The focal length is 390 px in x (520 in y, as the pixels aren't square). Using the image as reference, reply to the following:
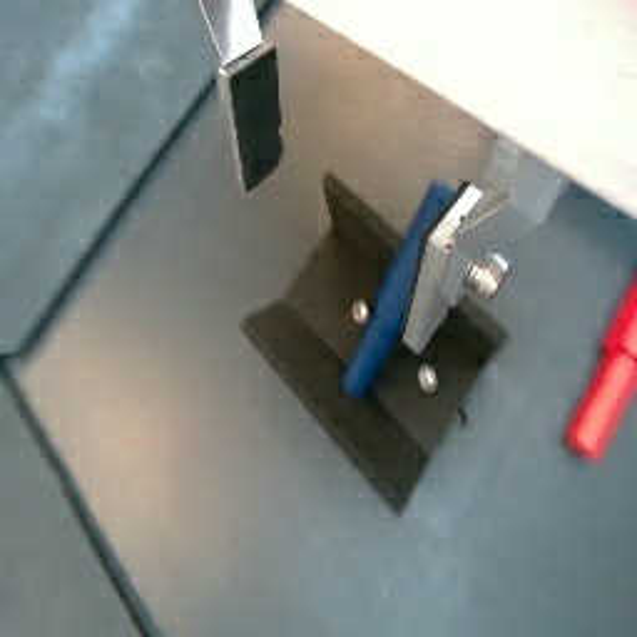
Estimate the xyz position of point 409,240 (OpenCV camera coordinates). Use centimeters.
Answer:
(4.7, -2.8, 18.5)

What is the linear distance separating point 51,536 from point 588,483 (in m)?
0.326

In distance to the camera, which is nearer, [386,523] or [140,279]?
[386,523]

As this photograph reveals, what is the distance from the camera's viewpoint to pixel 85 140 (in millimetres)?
293

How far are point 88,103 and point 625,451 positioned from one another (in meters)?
0.391

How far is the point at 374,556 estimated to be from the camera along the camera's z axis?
0.741ft

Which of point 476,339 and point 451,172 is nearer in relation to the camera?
point 476,339

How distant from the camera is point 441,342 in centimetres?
23.6

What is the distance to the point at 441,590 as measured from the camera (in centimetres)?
21.5

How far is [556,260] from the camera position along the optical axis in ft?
0.785

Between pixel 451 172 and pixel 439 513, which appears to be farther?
pixel 451 172

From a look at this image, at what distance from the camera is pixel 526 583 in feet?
0.682

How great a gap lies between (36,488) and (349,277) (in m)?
0.240

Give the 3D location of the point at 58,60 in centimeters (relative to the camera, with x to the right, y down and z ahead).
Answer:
(-18.3, -14.0, 27.8)

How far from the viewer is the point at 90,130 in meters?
0.293

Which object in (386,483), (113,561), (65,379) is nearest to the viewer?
(386,483)

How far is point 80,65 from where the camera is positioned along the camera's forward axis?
0.929 ft

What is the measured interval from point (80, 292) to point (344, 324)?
213 millimetres

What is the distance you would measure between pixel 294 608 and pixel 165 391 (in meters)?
0.138

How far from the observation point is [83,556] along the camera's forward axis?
0.819ft

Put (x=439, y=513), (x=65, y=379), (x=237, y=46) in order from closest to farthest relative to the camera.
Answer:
(x=237, y=46)
(x=439, y=513)
(x=65, y=379)

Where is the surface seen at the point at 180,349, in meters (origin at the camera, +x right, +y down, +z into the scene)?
(-0.094, 0.017, 0.279)

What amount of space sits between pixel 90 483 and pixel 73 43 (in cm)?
23.9
